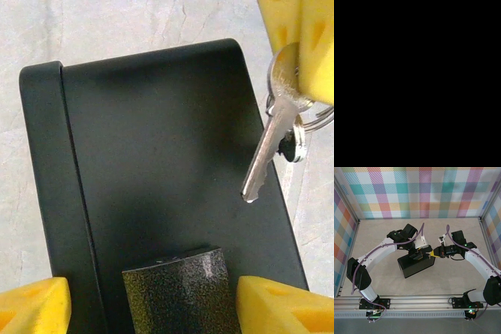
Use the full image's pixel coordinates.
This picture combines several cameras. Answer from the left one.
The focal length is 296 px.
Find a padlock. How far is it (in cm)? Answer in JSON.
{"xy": [181, 304], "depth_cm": 8.5}
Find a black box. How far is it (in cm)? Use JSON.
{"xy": [155, 150], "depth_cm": 10.4}
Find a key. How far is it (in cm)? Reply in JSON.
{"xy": [261, 158], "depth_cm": 7.1}
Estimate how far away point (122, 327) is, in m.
0.094
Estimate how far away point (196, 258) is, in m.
0.088
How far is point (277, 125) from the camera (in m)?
0.070
